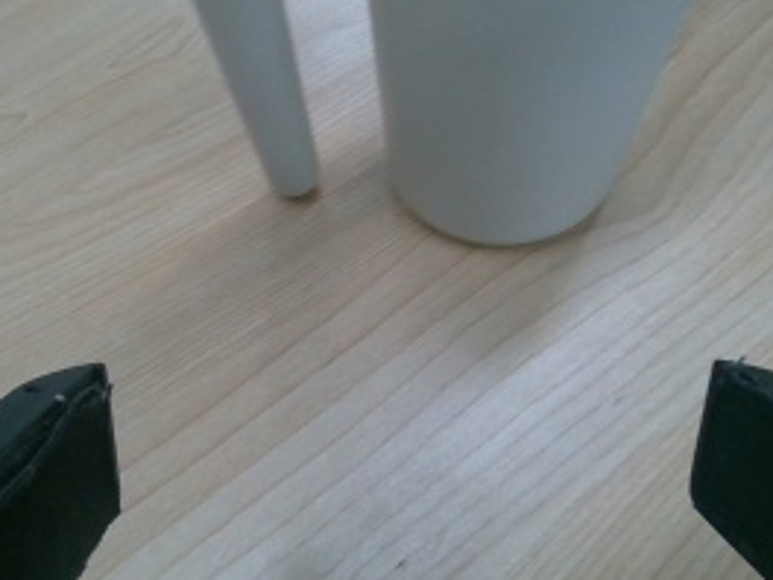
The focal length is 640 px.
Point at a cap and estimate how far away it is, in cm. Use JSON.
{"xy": [262, 89], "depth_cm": 16.4}
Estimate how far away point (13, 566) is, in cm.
6.7
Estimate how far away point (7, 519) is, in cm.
6.6
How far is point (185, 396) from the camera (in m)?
0.18
